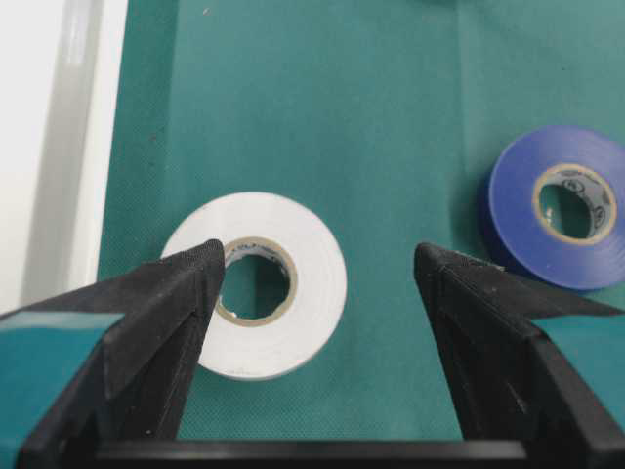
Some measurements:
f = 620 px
Figure out whether the spot at pixel x=236, y=71 or the spot at pixel x=295, y=425 is nearer the camera. Answer in a sentence.
Checking the spot at pixel x=295, y=425 against the spot at pixel x=236, y=71, the one with less depth is the spot at pixel x=295, y=425.
how far the spot at pixel x=257, y=23 from the spot at pixel x=418, y=211
Roughly is fine. Answer in a sentence.
The distance of the spot at pixel x=257, y=23 from the spot at pixel x=418, y=211 is about 12 cm.
What's the camera depth reading for the spot at pixel x=257, y=23? Roughly is fine. Answer in a sentence.
The range from the camera to the spot at pixel x=257, y=23 is 31 cm.
